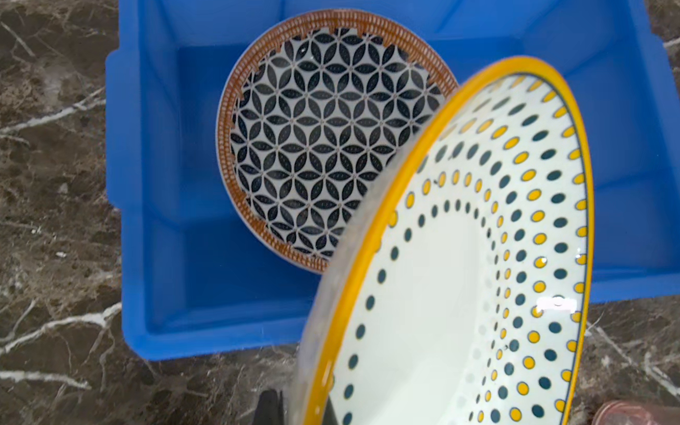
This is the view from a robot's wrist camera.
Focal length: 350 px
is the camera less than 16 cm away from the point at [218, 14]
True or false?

false

